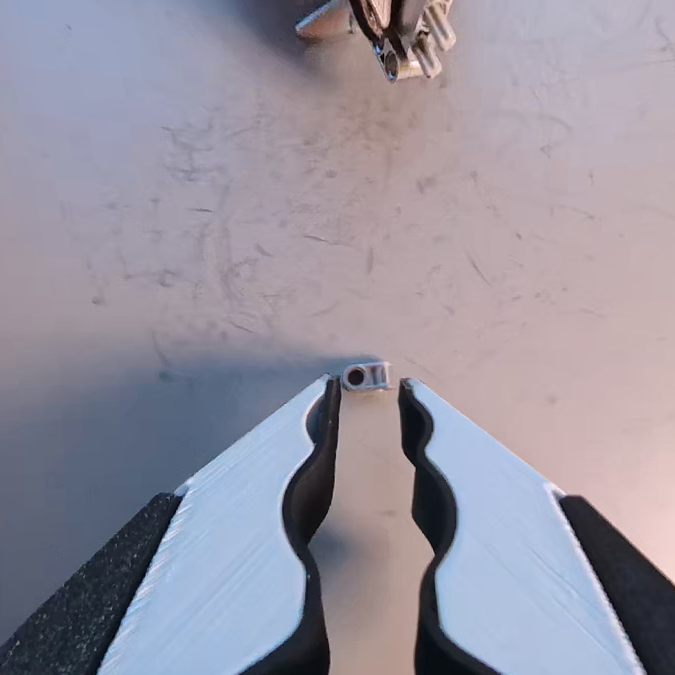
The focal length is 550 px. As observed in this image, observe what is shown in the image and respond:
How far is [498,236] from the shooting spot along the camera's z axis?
175 mm

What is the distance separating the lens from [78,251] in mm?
183

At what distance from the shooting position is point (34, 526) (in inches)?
6.53

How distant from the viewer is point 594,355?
0.542 feet

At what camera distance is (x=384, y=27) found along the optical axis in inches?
5.97

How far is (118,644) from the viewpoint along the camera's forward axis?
0.066m

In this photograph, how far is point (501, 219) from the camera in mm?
176

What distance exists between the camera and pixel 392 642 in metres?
0.150
